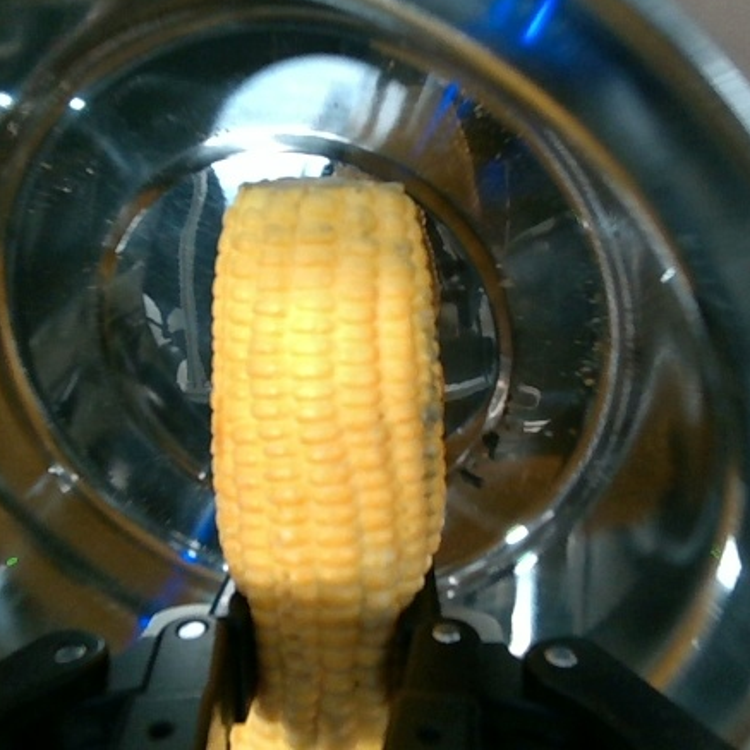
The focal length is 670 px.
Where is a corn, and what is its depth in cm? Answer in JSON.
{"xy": [328, 385], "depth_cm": 11.3}
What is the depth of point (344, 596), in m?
0.120
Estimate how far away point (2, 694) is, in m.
0.099
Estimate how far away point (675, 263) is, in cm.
14.4
